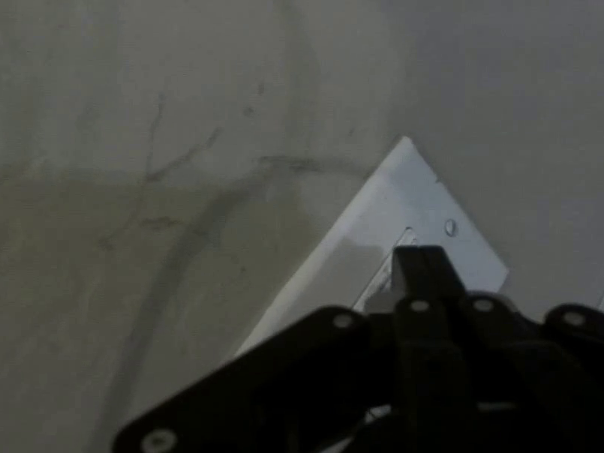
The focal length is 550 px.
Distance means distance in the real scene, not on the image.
The Euclidean distance from the point at (265, 70) to the point at (130, 415) measures 11.7cm.
The Euclidean distance from the point at (10, 1) to the point at (79, 64) measures 2.2cm.
The Euclidean distance from the point at (46, 93) to the point at (482, 210) measures 17.8cm.
The point at (265, 70) is at a depth of 18.9cm.
